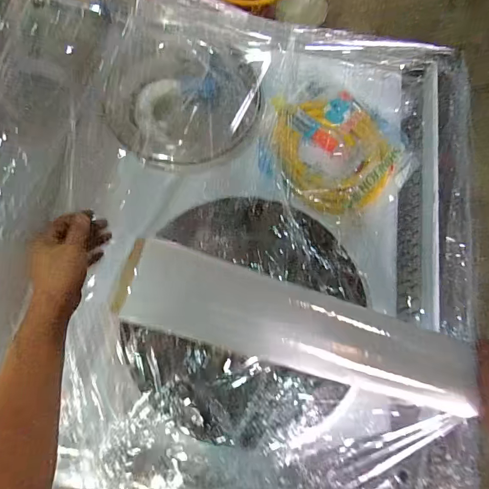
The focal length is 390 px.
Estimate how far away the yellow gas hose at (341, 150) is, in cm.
74.7
